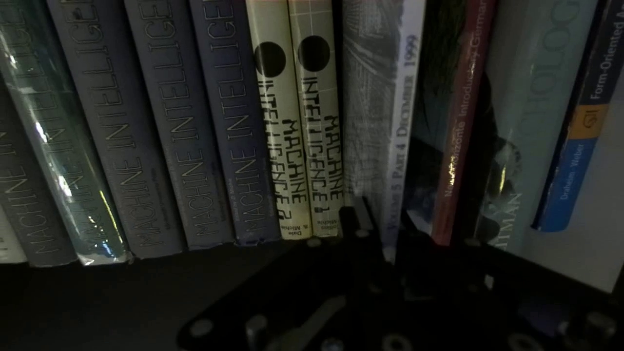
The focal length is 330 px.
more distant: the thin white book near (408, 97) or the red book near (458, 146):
The red book.
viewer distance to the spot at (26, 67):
8.3 in.
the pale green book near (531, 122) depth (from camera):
7.9 in.
